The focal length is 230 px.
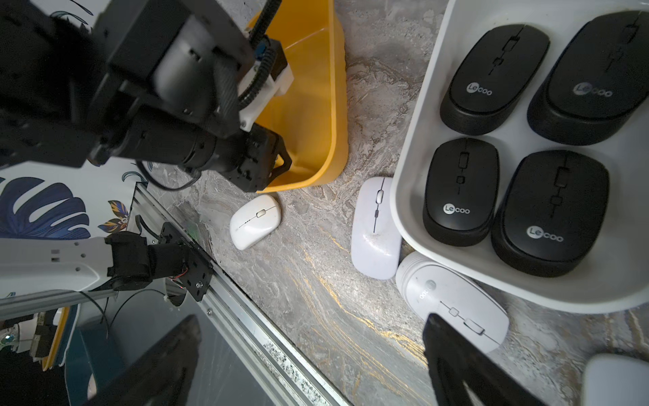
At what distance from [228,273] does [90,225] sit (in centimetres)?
46.7

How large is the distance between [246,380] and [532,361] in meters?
0.367

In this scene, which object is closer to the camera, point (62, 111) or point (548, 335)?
point (62, 111)

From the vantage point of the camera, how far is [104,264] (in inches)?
13.64

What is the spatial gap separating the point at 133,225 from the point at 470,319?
74.7cm

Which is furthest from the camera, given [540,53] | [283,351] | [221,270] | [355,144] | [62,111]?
[221,270]

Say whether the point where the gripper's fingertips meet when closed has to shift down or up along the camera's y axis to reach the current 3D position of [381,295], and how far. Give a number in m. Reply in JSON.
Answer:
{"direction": "down", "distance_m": 0.057}

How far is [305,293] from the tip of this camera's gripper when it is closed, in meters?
0.240

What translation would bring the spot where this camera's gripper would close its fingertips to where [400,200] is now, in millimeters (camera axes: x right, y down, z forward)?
(81, -49, 121)

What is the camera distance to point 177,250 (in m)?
0.457

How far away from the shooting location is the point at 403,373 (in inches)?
9.87

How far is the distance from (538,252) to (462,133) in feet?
0.372

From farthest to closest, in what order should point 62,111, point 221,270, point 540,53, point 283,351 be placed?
point 221,270 → point 283,351 → point 540,53 → point 62,111

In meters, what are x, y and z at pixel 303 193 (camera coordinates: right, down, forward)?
(-0.016, -0.007, 0.339)

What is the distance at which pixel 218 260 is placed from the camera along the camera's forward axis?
42.2 cm

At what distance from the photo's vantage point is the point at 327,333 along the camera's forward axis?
300 millimetres

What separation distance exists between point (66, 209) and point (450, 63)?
80.9cm

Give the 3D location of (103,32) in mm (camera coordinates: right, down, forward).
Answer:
(-126, -92, 135)

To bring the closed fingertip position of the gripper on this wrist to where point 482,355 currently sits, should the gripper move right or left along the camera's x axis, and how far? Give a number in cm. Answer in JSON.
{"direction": "right", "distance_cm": 5.0}

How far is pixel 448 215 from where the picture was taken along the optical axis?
8.30 inches

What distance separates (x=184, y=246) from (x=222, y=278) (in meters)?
0.120

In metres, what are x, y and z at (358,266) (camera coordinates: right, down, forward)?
(0.053, 0.076, 0.274)

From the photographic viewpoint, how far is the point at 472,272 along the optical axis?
17.4cm

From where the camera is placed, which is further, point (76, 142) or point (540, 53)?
point (540, 53)

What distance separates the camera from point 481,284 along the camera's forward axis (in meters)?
0.224

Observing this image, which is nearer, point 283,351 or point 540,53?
point 540,53

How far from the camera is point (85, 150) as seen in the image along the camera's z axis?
5.97 inches
